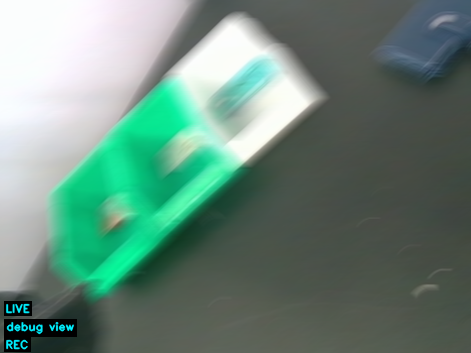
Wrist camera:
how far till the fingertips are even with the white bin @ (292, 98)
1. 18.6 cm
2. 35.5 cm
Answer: 2
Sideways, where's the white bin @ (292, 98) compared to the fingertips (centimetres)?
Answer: right: 1.2 cm
